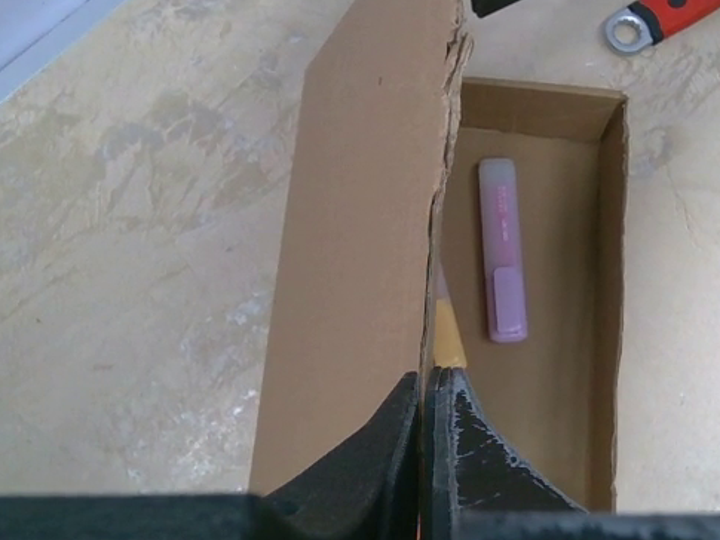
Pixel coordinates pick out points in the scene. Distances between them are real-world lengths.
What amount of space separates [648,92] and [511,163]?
0.115 meters

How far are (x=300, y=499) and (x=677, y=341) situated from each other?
36.0cm

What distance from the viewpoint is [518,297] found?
0.380 metres

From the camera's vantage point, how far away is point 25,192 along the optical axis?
1.505 ft

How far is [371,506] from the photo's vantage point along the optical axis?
0.247 feet

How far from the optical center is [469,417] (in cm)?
11.3

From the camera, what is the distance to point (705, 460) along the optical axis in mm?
357

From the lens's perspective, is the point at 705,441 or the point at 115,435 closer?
the point at 705,441

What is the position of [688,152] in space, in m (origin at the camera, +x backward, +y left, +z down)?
(-0.401, -0.221, -0.080)

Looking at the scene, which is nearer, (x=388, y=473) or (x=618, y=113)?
(x=388, y=473)

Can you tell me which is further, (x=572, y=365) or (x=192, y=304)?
(x=192, y=304)

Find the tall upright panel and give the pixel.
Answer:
(358, 209)

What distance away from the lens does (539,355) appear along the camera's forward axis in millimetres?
383

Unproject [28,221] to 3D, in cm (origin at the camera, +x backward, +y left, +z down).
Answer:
(-45.4, 21.1, -3.1)

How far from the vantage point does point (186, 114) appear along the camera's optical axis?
457 millimetres

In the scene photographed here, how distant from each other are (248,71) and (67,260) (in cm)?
17.1

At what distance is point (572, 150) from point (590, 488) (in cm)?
21.4

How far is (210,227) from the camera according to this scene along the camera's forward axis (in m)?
0.436
